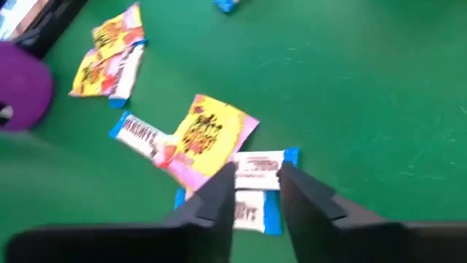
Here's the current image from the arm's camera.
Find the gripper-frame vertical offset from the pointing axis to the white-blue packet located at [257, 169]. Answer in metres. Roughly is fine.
The gripper's vertical error to the white-blue packet located at [257, 169], expressed in its own frame, is 0.04 metres down.
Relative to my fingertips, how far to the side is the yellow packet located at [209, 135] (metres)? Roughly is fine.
Roughly 0.04 metres to the left for the yellow packet located at [209, 135].
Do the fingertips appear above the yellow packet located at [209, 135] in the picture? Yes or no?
No.
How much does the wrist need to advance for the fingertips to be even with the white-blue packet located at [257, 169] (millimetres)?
68 millimetres ahead.
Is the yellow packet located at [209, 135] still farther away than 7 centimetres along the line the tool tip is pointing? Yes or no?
yes
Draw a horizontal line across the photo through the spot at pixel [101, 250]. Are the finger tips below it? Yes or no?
No.
